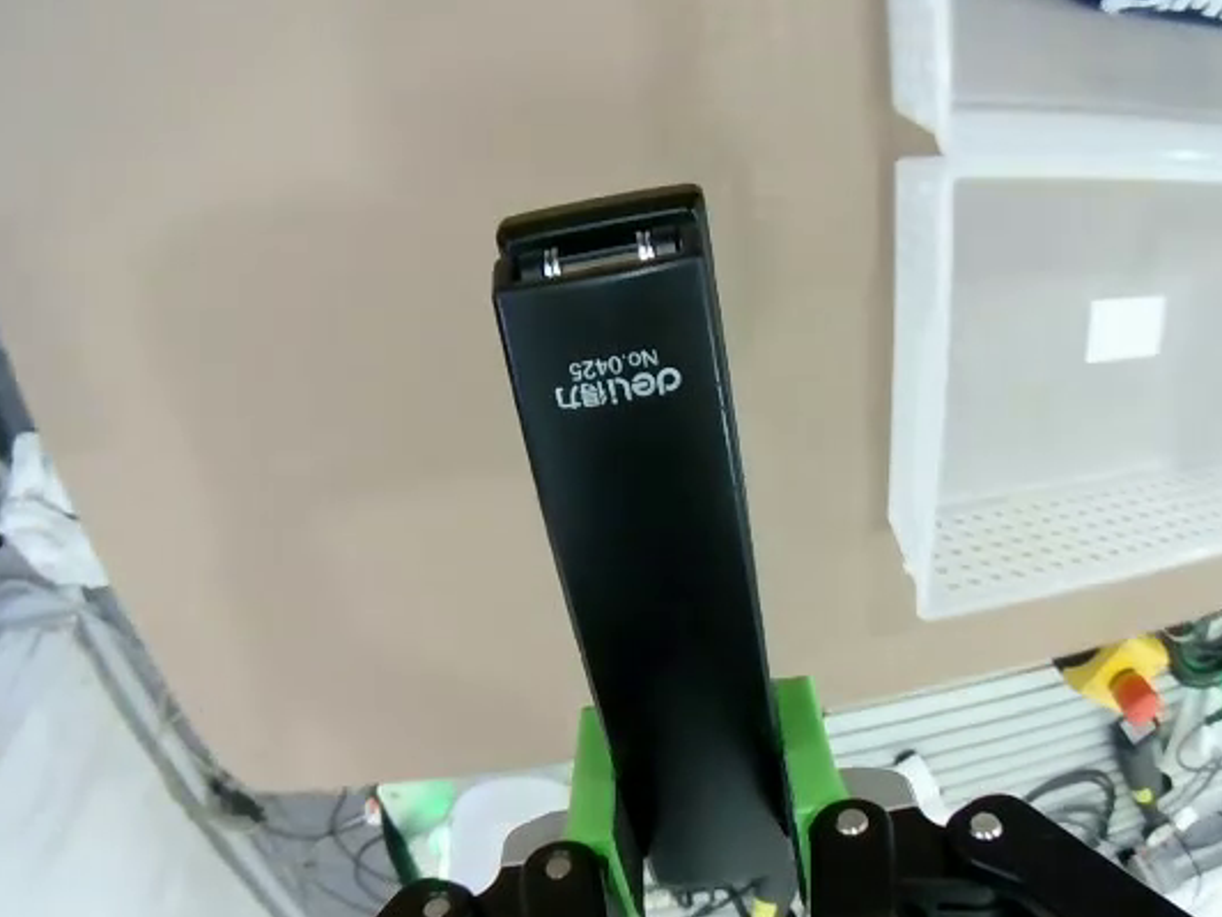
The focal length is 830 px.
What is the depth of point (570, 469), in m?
0.106
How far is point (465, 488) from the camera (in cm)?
39.7
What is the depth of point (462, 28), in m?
0.285
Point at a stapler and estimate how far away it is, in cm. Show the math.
Position in the image: (628, 541)
Edge pixels: (557, 569), (750, 540)
Apparent size = √((750 - 557)² + (569 - 540)²) = 195 px
Real size ≈ 2.6 cm
Depth = focal length · real size / apparent size = 830 · 2.6 / 195 = 11.1 cm
